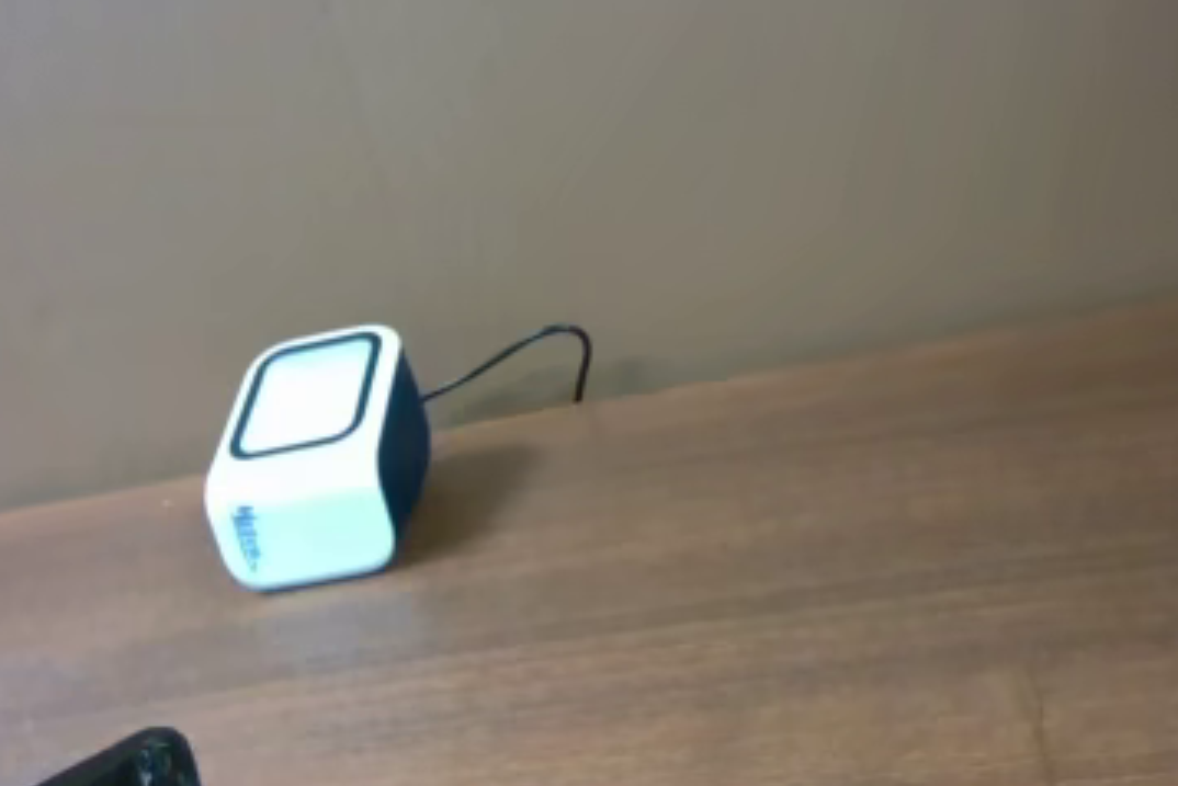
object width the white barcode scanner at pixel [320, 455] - 4.5 in.
